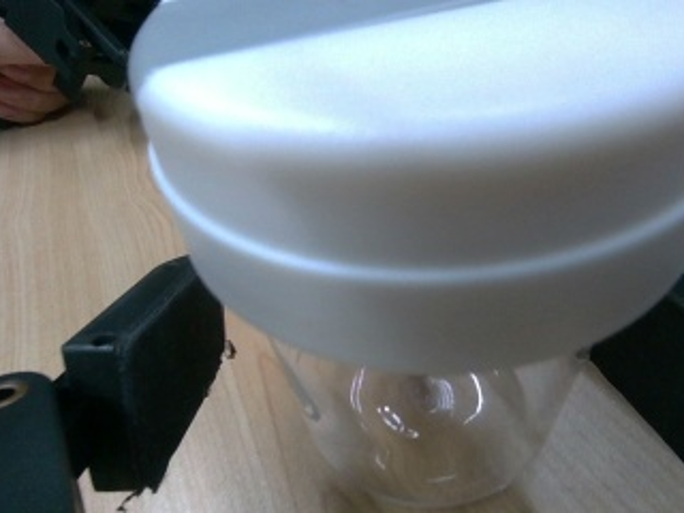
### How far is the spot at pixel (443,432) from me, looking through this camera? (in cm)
Somewhere near 12.3cm.

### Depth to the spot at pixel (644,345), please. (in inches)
It's roughly 3.0in from the lens.

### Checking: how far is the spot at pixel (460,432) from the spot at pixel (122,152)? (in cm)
24.1cm

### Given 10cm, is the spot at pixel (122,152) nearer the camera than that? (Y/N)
N

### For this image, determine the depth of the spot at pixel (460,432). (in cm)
It's roughly 12.3cm from the lens.

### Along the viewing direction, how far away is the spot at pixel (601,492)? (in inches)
Around 4.6in.

